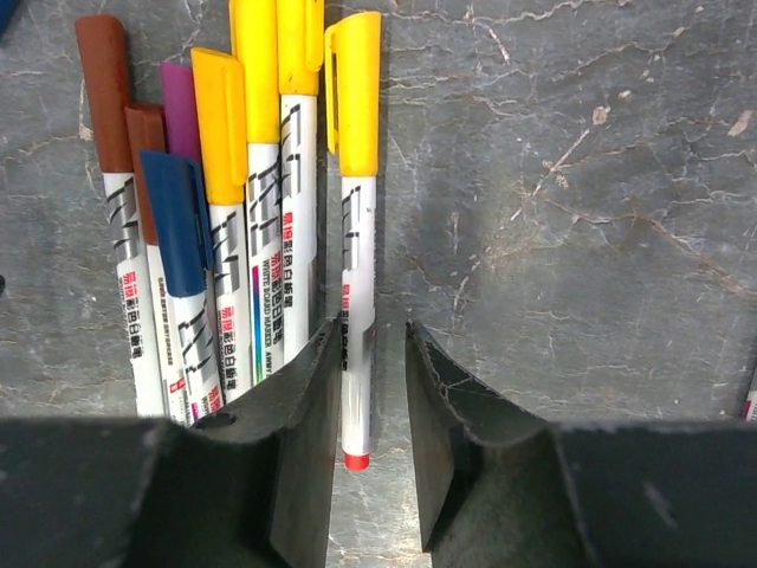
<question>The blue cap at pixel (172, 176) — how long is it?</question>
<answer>4 cm</answer>
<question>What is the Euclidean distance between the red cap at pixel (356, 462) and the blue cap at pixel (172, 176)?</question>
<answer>11 cm</answer>
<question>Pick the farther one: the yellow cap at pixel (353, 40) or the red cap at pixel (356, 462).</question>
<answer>the red cap</answer>
